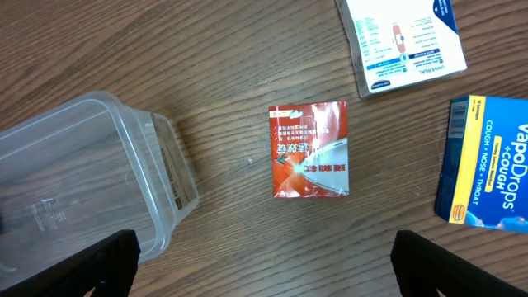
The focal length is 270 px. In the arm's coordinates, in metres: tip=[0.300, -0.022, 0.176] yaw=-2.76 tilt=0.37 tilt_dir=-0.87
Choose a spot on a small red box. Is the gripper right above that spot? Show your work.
Small red box: pixel (308, 126)
Where the gripper would land: (282, 172)
Error right in the image ≈ 0.023 m
Error up in the image ≈ 0.043 m
Image right, in the arm's axes = (cos(yaw), sin(yaw)) = (cos(-2.76), sin(-2.76)) = (-0.928, -0.372)
Image up, in the arm's axes = (-sin(yaw), cos(yaw)) = (0.372, -0.928)
Move = error right · image right + error up · image up = 0.023 · (-0.928, -0.372) + 0.043 · (0.372, -0.928) = (-0.005, -0.048) m
New position = tip + move = (0.300, -0.022) + (-0.005, -0.048) = (0.295, -0.070) m
Distance to move = √((-0.005)² + (-0.048)²) = 0.048 m
Lined up (within 0.02 m)? 0.048 ≥ 0.02, so no
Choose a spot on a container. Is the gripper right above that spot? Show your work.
Container: pixel (97, 180)
Where the gripper would land: (282, 172)
Error right in the image ≈ -0.218 m
Error up in the image ≈ -0.022 m
Image right, in the arm's axes = (cos(yaw), sin(yaw)) = (cos(-2.76), sin(-2.76)) = (-0.928, -0.372)
Image up, in the arm's axes = (-sin(yaw), cos(yaw)) = (0.372, -0.928)
Move = error right · image right + error up · image up = -0.218 · (-0.928, -0.372) + (-0.022) · (0.372, -0.928) = (0.194, 0.102) m
New position = tip + move = (0.300, -0.022) + (0.194, 0.102) = (0.494, 0.080) m
Distance to move = √(0.194² + 0.102²) = 0.219 m
Lined up (within 0.02 m)? 0.219 ≥ 0.02, so no
